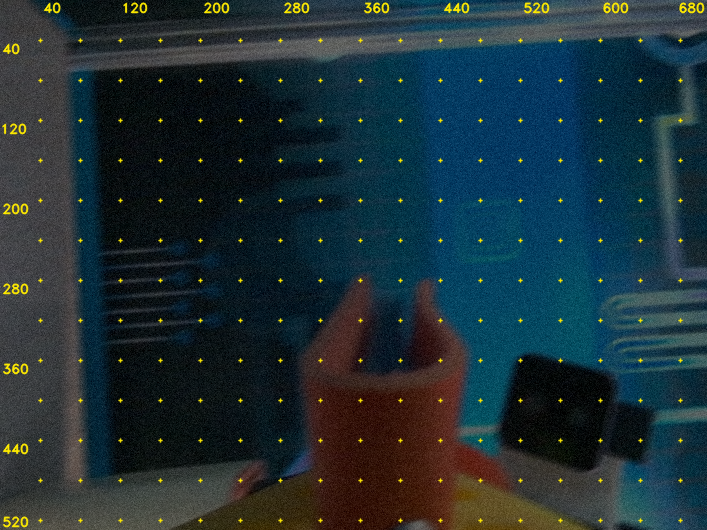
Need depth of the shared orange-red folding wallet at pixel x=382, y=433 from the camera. 4.4 centimetres
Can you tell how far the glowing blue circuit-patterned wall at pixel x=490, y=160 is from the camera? 70.5 centimetres
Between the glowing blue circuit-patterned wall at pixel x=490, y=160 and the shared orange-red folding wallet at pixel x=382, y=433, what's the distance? 69.8 centimetres
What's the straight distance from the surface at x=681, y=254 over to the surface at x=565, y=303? 16.1 centimetres
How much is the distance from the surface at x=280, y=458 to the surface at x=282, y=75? 48.2 centimetres
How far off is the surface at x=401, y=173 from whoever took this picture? 70.8 centimetres
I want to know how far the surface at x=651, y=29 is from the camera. 69.7 centimetres
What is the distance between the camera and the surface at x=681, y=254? 68.6 centimetres
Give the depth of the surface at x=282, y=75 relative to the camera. 72.3 centimetres
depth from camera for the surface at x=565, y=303 68.7 centimetres
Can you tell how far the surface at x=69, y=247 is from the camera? 61.9 centimetres
